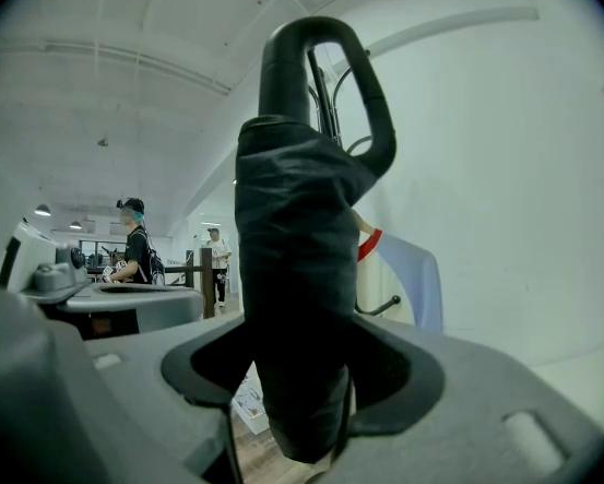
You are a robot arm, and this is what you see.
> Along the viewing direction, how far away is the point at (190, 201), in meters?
Close to 2.903 m.
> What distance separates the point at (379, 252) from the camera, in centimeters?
About 38.1 cm from the camera.
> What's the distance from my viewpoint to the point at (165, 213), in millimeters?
The depth is 4545 mm.
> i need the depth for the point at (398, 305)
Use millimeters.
The depth is 361 mm.
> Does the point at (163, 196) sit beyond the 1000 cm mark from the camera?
no
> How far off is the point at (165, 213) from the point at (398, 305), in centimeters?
About 646.6 cm.
